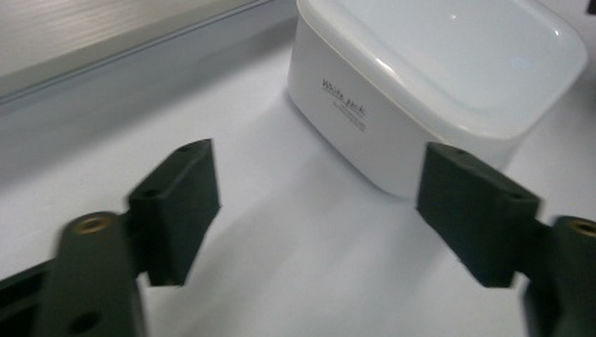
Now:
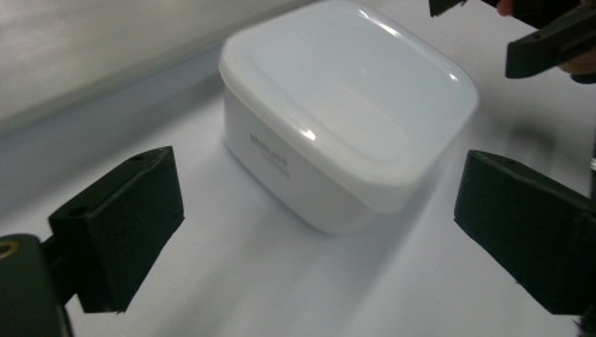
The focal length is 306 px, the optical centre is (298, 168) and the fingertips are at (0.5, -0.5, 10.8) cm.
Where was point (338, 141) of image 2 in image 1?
[430, 85]
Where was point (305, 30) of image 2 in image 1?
out of view
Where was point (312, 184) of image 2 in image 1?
[390, 135]
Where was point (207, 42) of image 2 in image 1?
out of view
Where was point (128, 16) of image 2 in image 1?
out of view
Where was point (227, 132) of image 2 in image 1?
[291, 84]
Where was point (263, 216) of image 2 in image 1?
[324, 175]
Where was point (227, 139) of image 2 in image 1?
[290, 91]
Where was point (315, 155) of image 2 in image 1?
[403, 97]
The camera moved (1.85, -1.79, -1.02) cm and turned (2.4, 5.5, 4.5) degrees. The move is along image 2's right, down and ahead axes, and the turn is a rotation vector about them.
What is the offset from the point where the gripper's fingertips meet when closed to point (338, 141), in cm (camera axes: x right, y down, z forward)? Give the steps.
Same point in image 1: (430, 85)
Lens distortion: small
Corrected for the turn = (430, 85) rotated by (-2.4, -5.5, -4.5) degrees = (389, 93)
Shift in x = 389 - 338 = 51 px
Pixels from centre = 389 - 298 = 91 px
Depth = (focal length * move right - pixels from centre * move ahead) / shift = (306 * 1.85 - 91 * (-1.02)) / 51 = (566.1 - (-92.82)) / 51 = 658.92 / 51 = 12.9 cm
Right of the camera = (x - centre x) * depth / focal length = (338 - 298) * 12.9 / 306 = 1.7 cm
Down from the camera = (y - centre y) * depth / focal length = (141 - 168) * 12.9 / 306 = -1.1 cm
From the fingertips = (right, down, depth) - fingertips = (1.7, -1.1, 12.9) - (0.5, -0.5, 10.8) = (1.2, -0.6, 2.1) cm
If I closed now, would that point be between the fingertips? no
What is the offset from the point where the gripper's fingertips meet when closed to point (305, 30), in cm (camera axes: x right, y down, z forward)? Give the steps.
Same point in image 1: out of view, so can't triangulate
Depth ≈ 16.9 cm
Right of the camera = (x - centre x) * depth / focal length = (305 - 298) * 16.9 / 306 = 0.4 cm
Down from the camera = (y - centre y) * depth / focal length = (30 - 168) * 16.9 / 306 = -7.6 cm
From the fingertips = (right, down, depth) - fingertips = (0.4, -7.6, 16.9) - (0.5, -0.5, 10.8) = (-0.1, -7.1, 6.1) cm
If I closed now, would that point be between the fingertips? no
